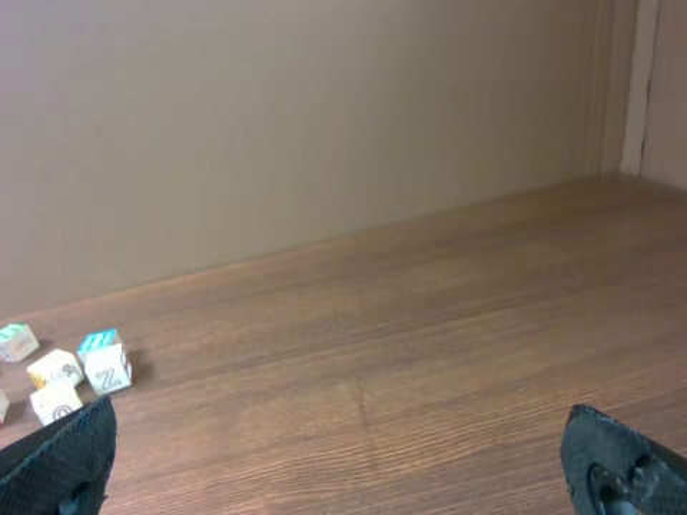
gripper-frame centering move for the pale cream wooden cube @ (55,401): 23.5 centimeters to the left / 19.5 centimeters down
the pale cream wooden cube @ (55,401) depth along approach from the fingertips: 22.1 centimeters
